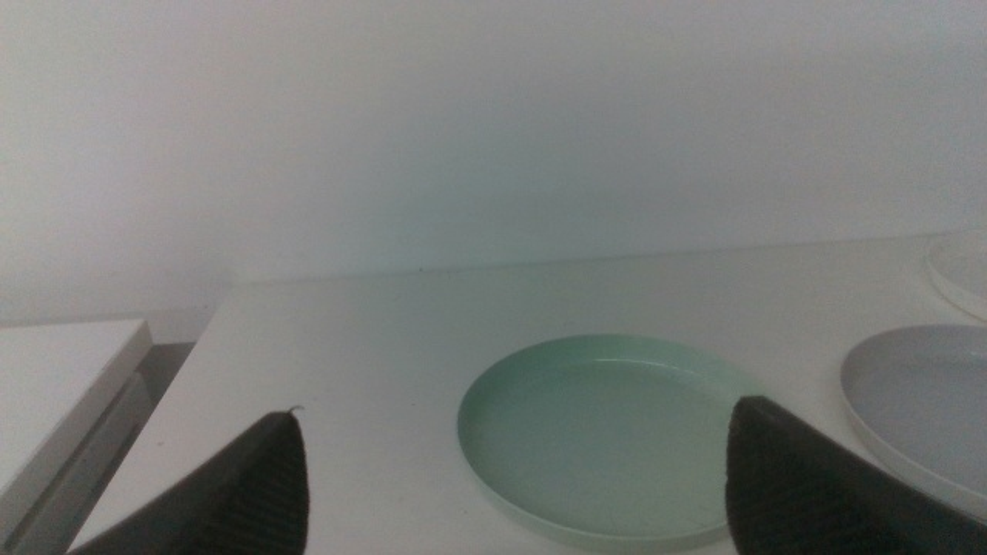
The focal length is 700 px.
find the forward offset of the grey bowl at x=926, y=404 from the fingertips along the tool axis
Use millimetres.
272 mm.
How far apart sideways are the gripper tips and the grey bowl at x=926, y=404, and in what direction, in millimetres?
Right: 261 mm.
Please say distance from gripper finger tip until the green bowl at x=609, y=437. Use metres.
0.307 m.
